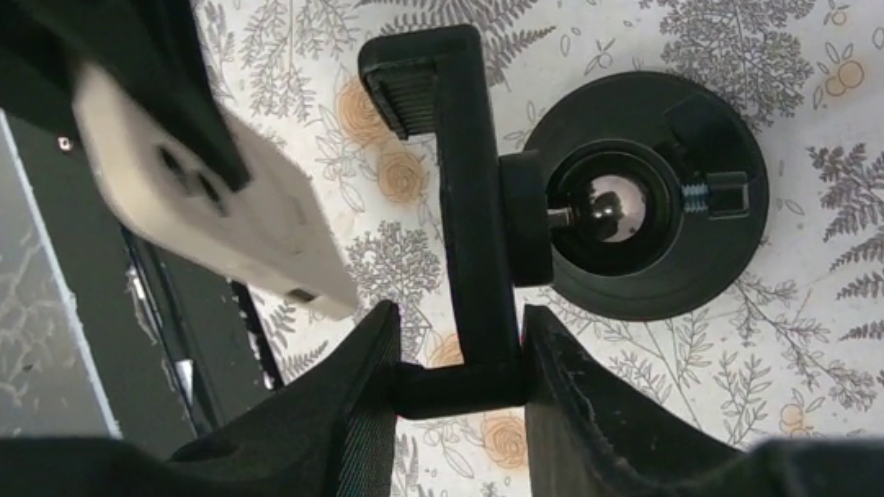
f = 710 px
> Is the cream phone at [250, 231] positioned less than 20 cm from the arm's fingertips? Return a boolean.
True
